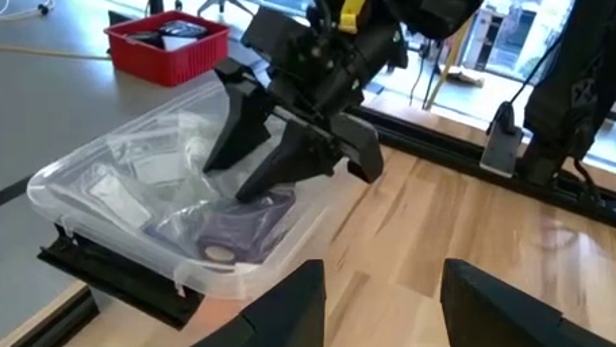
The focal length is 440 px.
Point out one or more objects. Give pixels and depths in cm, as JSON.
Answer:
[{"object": "wrapped bandage", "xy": [239, 232], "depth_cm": 30.5}]

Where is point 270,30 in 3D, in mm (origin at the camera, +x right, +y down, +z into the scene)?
(-28, -110, 347)

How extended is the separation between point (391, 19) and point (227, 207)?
213 millimetres

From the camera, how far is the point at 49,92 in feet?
7.848

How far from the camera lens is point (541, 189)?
25.32 inches

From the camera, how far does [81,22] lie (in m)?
3.201

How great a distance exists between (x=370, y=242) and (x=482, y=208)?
0.194 meters

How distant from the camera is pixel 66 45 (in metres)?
2.865

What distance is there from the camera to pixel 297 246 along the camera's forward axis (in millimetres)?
299

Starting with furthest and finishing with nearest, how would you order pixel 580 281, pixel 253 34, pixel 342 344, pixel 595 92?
pixel 595 92 → pixel 580 281 → pixel 342 344 → pixel 253 34

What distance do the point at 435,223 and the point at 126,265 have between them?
1.331ft

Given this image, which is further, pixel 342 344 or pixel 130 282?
pixel 342 344

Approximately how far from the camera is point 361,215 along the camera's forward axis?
0.567 m

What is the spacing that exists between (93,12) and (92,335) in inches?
139.19

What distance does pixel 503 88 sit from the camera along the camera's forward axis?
3.254 m

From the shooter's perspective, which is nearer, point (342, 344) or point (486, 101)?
point (342, 344)

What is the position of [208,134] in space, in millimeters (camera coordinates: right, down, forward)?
(-87, -34, 393)

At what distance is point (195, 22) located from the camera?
9.382 ft
